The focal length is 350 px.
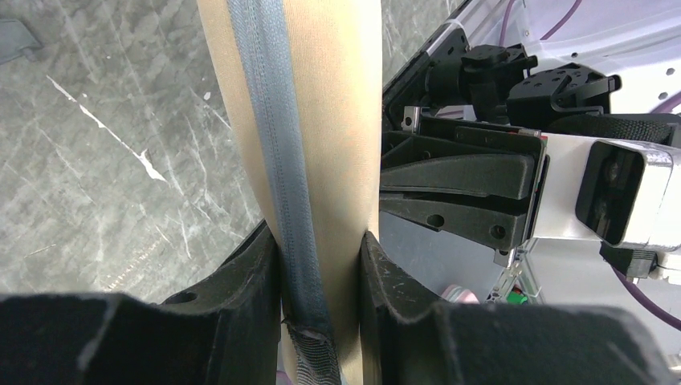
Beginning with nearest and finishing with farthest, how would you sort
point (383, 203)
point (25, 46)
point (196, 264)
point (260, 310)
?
point (260, 310), point (383, 203), point (25, 46), point (196, 264)

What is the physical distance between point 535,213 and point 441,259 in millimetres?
435

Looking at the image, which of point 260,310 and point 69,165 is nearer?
point 260,310

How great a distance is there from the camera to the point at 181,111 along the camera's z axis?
0.321 meters

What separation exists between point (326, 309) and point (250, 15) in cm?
9.5

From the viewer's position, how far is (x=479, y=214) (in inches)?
7.29

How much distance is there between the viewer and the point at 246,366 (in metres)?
0.082

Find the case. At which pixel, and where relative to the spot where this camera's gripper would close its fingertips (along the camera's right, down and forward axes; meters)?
[329, 96], offset (0.003, -0.046, -0.049)

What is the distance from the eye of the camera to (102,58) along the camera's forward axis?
27.9cm

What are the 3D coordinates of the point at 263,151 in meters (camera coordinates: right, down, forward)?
(-0.023, -0.013, 0.102)

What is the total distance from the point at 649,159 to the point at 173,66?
1.113ft

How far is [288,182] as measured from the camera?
0.105 meters

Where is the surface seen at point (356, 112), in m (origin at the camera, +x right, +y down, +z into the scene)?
(0.005, -0.026, 0.108)

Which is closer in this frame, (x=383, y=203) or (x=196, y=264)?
(x=383, y=203)

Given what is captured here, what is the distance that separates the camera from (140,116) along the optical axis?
301 mm

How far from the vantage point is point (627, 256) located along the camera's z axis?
15.3 centimetres

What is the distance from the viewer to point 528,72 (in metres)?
0.391

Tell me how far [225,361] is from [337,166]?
0.063 metres

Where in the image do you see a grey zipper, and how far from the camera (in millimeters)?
(268,120), 98 millimeters
